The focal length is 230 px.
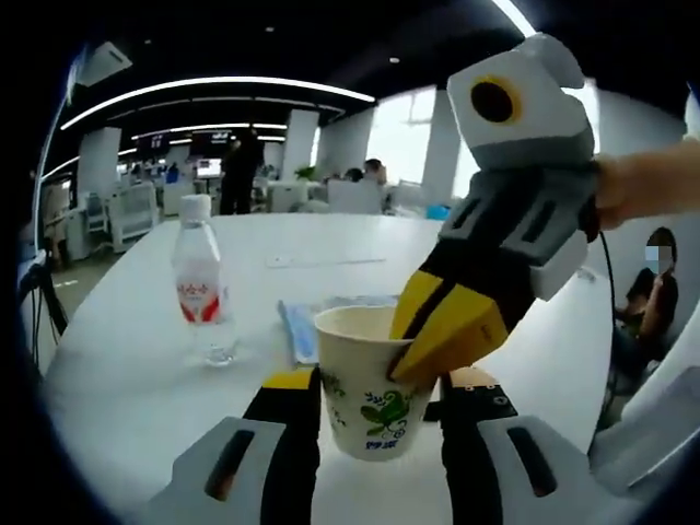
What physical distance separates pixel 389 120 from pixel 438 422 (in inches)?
176.36

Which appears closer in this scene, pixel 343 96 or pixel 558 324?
pixel 558 324

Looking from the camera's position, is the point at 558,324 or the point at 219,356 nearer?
the point at 219,356

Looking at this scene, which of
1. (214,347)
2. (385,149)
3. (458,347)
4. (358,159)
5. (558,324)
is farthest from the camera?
(358,159)

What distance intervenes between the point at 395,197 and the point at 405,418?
2205 mm

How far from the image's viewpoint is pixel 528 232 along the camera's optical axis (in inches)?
3.07

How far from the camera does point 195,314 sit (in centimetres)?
16.2

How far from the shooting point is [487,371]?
255 millimetres

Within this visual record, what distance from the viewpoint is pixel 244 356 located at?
224 mm

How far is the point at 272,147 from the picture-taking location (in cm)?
471.5

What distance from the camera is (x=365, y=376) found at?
9.0cm

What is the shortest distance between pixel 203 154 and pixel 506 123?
136.95 inches

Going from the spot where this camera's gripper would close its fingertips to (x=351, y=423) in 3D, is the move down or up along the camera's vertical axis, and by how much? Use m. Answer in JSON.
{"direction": "down", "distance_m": 0.025}

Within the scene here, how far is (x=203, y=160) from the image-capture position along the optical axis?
224.2cm

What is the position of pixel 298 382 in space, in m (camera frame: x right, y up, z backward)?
(-0.032, -0.048, -0.087)

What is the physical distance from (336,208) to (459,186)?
1.788 metres

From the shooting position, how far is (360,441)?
97 mm

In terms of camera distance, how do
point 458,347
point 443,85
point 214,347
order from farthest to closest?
point 443,85 > point 214,347 > point 458,347

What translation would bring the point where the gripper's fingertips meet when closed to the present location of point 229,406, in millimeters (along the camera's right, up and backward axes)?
(-133, -78, -35)

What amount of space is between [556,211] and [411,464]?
203 mm

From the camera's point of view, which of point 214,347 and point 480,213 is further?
point 214,347

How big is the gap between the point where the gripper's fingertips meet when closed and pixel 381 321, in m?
0.030

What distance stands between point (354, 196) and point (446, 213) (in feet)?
2.792

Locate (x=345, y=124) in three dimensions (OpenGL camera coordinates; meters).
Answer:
(-0.673, 3.488, -4.742)

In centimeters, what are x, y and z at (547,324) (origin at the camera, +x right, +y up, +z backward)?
(36.9, -11.5, -38.0)

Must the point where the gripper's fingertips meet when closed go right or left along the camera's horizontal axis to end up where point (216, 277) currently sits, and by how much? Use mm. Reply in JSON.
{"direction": "left", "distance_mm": 136}

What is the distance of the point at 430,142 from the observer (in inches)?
113.51
